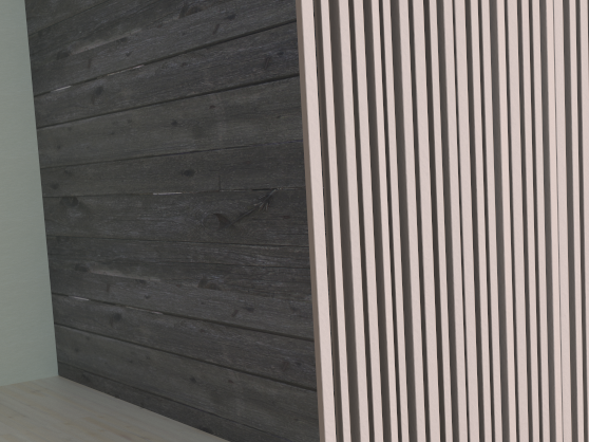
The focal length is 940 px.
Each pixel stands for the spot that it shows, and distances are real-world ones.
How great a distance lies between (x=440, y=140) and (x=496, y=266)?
0.24 metres

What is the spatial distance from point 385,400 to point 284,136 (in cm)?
169

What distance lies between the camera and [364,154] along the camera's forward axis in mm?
1383

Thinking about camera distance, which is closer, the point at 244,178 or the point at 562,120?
the point at 562,120

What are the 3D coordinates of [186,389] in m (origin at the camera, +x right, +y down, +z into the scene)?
(-0.43, 0.67, 3.70)

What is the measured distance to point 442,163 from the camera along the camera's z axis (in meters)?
1.51

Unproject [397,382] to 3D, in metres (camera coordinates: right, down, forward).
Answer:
(0.16, 0.25, 1.45)

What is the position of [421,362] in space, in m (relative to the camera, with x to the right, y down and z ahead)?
(0.20, 0.22, 1.45)

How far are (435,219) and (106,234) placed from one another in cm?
289

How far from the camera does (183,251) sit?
3622mm

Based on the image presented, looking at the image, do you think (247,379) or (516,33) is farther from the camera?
(247,379)

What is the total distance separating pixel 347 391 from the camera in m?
1.37

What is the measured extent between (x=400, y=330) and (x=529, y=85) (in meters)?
0.48

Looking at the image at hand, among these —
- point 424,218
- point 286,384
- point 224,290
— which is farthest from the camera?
point 224,290

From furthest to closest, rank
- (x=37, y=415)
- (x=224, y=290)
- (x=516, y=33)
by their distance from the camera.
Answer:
(x=37, y=415), (x=224, y=290), (x=516, y=33)

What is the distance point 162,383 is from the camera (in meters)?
3.86

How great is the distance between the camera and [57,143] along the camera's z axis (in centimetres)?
452

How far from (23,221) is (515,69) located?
358 centimetres

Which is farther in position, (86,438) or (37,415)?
(37,415)

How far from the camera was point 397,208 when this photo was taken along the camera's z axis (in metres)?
1.42

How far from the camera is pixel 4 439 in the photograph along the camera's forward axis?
364 cm

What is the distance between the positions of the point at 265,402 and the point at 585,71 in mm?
1904

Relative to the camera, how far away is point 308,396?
9.96 ft
